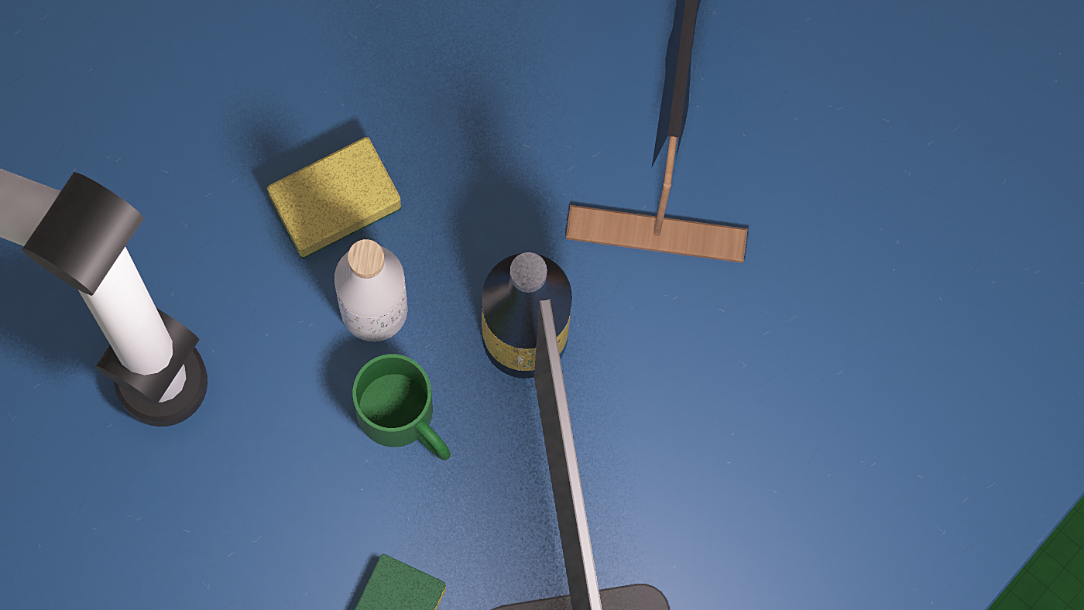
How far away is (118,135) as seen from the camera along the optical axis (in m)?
3.40

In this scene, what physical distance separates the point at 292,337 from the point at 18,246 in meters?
0.26

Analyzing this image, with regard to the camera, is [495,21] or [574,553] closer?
[574,553]

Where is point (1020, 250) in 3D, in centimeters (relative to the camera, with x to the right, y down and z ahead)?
(42.9, -4.9, 339.7)

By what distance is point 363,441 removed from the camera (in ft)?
11.01

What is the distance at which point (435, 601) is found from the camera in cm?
329.5

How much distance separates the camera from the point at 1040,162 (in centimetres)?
341.2

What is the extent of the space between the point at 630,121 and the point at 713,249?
141 millimetres

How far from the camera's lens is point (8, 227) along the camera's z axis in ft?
9.04

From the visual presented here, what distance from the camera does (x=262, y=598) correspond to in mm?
3329

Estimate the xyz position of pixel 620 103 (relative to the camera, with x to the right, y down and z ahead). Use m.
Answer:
(0.071, -0.182, 3.417)

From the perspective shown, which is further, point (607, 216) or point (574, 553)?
point (607, 216)

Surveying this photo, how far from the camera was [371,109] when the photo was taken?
3412 mm

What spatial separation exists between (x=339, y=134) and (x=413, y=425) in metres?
0.30

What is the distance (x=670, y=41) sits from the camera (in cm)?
330.9

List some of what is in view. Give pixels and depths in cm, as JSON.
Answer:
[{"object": "bottle", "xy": [519, 310], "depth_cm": 314.9}, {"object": "sponge", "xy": [334, 197], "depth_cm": 335.5}]

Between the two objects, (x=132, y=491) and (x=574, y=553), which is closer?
(x=574, y=553)

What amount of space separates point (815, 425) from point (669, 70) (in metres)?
0.35
